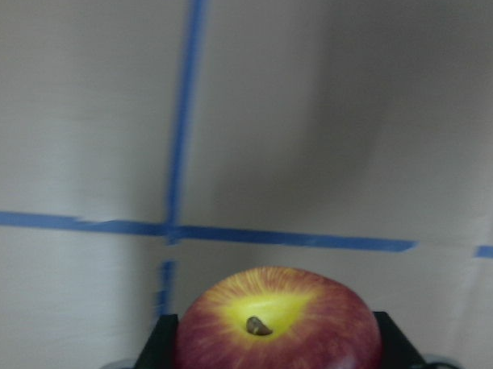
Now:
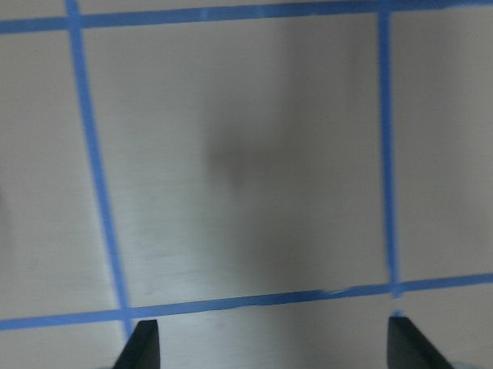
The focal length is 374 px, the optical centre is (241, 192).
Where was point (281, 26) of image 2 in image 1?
out of view
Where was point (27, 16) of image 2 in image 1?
out of view
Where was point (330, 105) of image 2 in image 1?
out of view
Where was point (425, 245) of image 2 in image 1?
[214, 182]
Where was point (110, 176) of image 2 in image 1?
out of view
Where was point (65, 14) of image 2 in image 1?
out of view
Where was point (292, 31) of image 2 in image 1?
out of view
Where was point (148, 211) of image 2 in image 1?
out of view
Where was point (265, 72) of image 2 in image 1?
out of view
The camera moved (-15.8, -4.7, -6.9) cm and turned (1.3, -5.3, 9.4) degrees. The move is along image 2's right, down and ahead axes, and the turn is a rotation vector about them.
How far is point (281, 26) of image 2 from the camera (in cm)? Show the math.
Same point in image 1: out of view, so can't triangulate
Estimated depth ≈ 29.1 cm
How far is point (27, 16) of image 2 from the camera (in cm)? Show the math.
Same point in image 1: out of view, so can't triangulate
Estimated depth ≈ 27.9 cm
